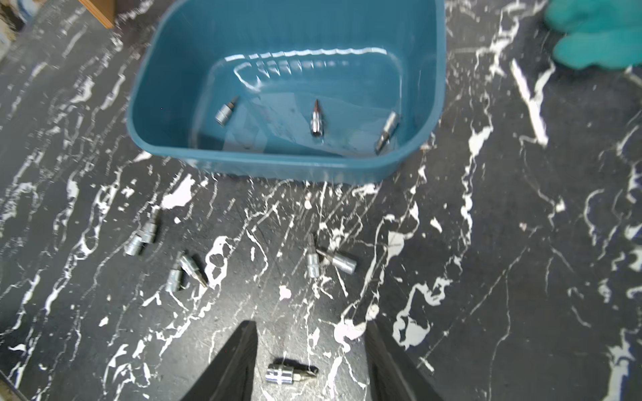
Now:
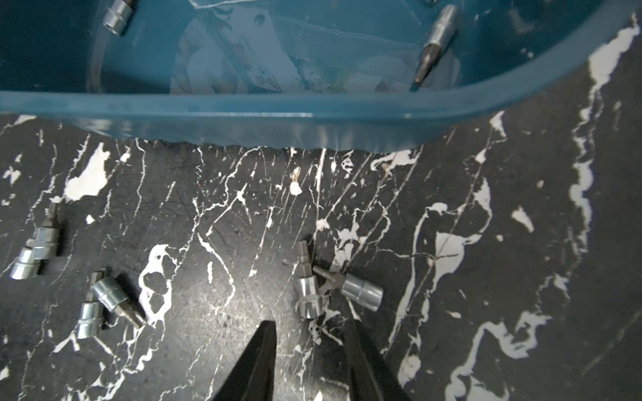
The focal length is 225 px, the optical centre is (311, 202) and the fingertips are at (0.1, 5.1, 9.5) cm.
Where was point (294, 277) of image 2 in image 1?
[305, 256]
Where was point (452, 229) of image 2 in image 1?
[397, 230]
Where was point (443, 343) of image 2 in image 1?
[392, 296]
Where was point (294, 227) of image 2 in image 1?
[306, 227]
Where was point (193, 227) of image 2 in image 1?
[244, 226]
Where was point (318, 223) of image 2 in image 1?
[320, 225]
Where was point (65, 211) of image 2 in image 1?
[161, 214]
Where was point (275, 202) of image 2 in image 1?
[295, 212]
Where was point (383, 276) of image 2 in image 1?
[357, 257]
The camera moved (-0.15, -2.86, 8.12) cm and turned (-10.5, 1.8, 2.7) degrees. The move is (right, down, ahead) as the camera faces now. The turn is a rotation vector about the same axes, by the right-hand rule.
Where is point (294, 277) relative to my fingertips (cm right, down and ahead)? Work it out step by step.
Match in image 1: (305, 256)
Lens distortion: small
With the camera's turn undone = (305, 256) rotated by (10.5, -1.8, -2.7) degrees = (300, 214)
Shift in y = 214 - 277 = -63 px
Pixels from centre = 214 - 202 = 12 px
Depth = (focal length * move down - pixels from centre * move ahead) / shift = (225 * (-2.86) - 12 * 8.12) / (-63) = (-643.5 - 97.44) / (-63) = -740.94 / (-63) = 11.8 cm
Right of the camera ≈ -0.9 cm
Down from the camera ≈ 3.7 cm
Offset = (right, down, depth) - fingertips = (-0.9, 3.7, 11.8) - (0.1, 5.1, 9.5) = (-1.0, -1.4, 2.3) cm
Between the fingers? no
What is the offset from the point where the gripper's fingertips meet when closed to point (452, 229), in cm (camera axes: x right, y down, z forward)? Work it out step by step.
Match in image 1: (397, 230)
Lens distortion: small
With the camera's turn undone = (397, 230) rotated by (10.5, -1.8, -2.7) degrees = (389, 185)
Shift in x = 389 - 452 = -63 px
Pixels from centre = 389 - 311 = 78 px
Depth = (focal length * move right - pixels from centre * move ahead) / shift = (225 * (-0.15) - 78 * 8.12) / (-63) = (-33.75 - 633.36) / (-63) = -667.11 / (-63) = 10.6 cm
Right of the camera = (x - centre x) * depth / focal length = (452 - 311) * 10.6 / 225 = 6.6 cm
Down from the camera = (y - centre y) * depth / focal length = (229 - 202) * 10.6 / 225 = 1.3 cm
Offset = (right, down, depth) - fingertips = (6.6, 1.3, 10.6) - (0.1, 5.1, 9.5) = (6.5, -3.8, 1.1) cm
Between the fingers? no
